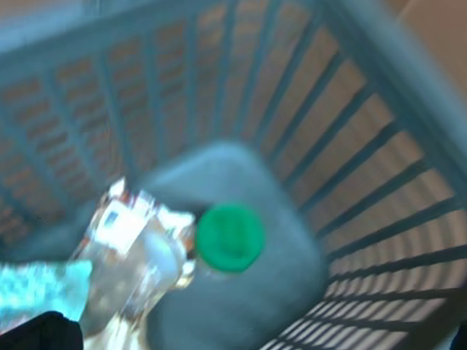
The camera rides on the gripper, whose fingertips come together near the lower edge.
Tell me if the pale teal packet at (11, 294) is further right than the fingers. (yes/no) no
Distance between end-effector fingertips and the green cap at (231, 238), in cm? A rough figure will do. Close to 29 centimetres.
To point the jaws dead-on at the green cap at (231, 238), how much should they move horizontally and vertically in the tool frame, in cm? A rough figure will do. Move the gripper 3 centimetres to the left and 14 centimetres down.
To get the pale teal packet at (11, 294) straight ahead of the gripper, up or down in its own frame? Go down.
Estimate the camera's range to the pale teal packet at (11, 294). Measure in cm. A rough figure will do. About 37 centimetres.
